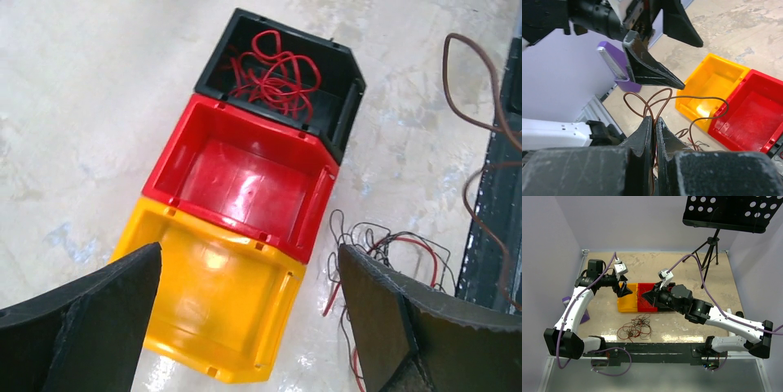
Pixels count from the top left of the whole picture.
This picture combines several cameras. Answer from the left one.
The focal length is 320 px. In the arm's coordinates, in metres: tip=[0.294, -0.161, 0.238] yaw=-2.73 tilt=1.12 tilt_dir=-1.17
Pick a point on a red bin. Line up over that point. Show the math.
Red bin: at (245, 176)
Where the gripper would land: (251, 275)
Gap right in the picture ≈ -0.010 m
Gap up in the picture ≈ 0.119 m
Picture right, in the arm's axes = (cos(yaw), sin(yaw)) = (cos(-2.73), sin(-2.73)) = (-0.916, -0.400)
Picture up, in the arm's axes = (-sin(yaw), cos(yaw)) = (0.400, -0.916)
Move = gap right × picture right + gap up × picture up = -0.010 × (-0.916, -0.400) + 0.119 × (0.400, -0.916) = (0.057, -0.105) m
Target = tip + move = (0.294, -0.161) + (0.057, -0.105) = (0.351, -0.266) m
Length of the move = √(0.057² + (-0.105)²) = 0.119 m
Lined up before moving (within 0.02 m)? 0.119 ≥ 0.02, so no
